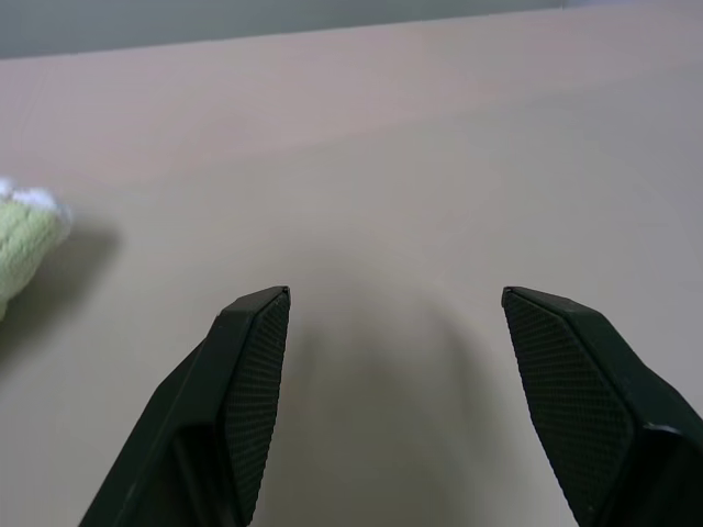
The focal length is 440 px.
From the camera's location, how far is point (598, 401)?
2.54 inches

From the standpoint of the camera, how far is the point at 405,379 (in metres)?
0.134

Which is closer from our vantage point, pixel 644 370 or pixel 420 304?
pixel 644 370

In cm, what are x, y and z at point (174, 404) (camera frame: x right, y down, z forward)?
(-2.5, 2.0, 6.1)

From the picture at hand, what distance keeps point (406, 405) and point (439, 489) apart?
3.3cm

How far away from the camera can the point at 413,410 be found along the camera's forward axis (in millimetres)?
123

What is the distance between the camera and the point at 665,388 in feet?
0.200

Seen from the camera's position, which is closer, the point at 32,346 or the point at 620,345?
the point at 620,345

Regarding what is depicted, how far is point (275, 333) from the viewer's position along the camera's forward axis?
8.7 centimetres

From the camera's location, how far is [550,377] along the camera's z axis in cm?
7.9

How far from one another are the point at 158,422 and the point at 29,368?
0.341ft

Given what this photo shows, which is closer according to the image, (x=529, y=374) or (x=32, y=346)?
(x=529, y=374)

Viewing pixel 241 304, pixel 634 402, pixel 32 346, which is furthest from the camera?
pixel 32 346

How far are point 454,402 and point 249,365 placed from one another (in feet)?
0.248

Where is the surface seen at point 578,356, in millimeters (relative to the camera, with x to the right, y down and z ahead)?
(37, 15, 70)

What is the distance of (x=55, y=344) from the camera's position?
0.140m

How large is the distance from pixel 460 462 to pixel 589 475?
0.037m

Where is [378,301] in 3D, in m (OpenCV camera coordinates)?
(0.010, 0.013, 0.159)

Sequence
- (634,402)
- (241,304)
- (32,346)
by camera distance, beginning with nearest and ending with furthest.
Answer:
(634,402), (241,304), (32,346)

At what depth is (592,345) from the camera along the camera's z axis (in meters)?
0.069

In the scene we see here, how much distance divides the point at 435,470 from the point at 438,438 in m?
0.013

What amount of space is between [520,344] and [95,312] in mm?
138

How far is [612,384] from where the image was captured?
0.062 metres
